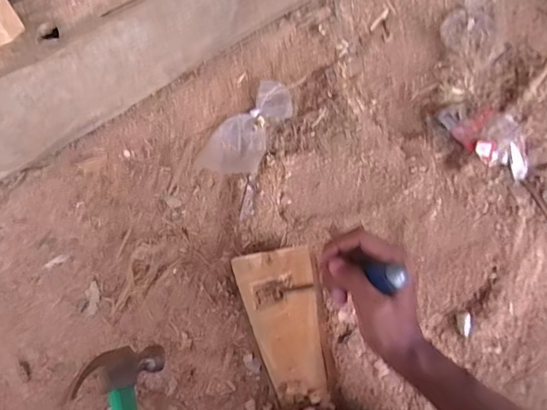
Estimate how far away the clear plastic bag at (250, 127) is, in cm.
69.3
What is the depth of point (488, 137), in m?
0.631
